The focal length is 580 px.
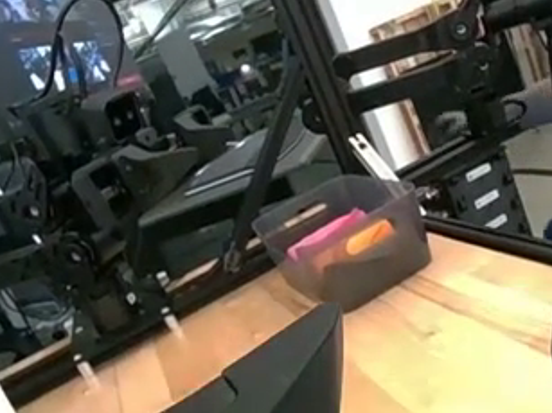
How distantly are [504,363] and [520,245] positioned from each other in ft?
0.559

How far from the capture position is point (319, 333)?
0.089 m

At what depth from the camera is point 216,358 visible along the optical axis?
57.8 centimetres

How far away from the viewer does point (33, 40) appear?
3.867 feet

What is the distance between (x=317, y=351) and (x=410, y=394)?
33.9 centimetres

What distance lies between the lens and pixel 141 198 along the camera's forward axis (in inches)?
22.59

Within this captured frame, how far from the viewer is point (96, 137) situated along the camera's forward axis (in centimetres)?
59.6

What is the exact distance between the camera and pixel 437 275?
0.531 metres

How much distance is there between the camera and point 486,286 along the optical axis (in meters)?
0.474

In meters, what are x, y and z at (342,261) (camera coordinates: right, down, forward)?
(0.064, 0.052, 0.551)

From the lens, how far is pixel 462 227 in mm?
606

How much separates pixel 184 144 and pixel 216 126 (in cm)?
3.5

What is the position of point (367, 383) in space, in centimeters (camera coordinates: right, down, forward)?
(6.8, 13.2, 42.6)

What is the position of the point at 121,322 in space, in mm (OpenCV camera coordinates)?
(-178, 138, 731)

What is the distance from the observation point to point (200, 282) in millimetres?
764
